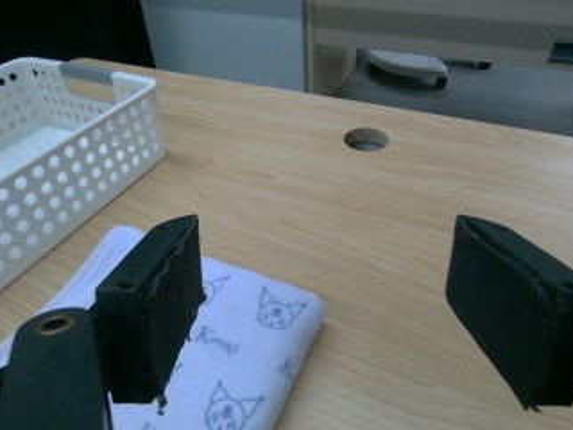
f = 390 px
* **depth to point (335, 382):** 9.1 in
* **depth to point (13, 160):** 17.2 in
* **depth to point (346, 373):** 9.3 in
